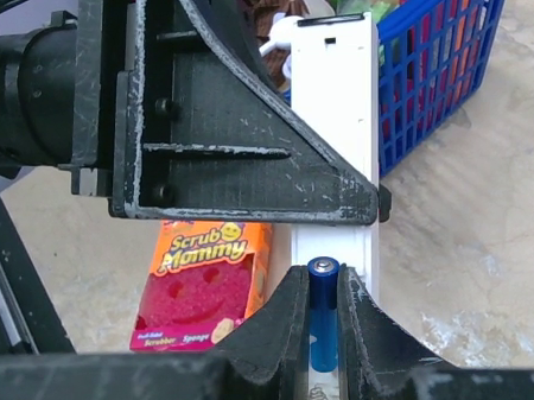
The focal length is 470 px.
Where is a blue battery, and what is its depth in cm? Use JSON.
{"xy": [323, 267], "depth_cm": 14.2}
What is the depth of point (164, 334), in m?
0.398
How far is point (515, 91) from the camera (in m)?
0.505
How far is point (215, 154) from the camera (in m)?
0.159
